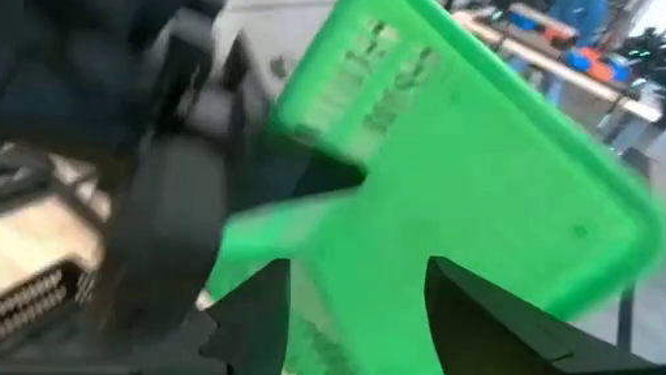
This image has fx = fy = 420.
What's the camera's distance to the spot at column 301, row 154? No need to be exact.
About 7 inches
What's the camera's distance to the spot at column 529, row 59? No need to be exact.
About 98 inches
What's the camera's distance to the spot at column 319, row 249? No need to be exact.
About 8 inches
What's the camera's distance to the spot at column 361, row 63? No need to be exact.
About 6 inches
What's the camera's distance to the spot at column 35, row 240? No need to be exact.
About 21 inches
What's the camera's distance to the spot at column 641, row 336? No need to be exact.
About 85 inches
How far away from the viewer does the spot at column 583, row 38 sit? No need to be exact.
About 104 inches
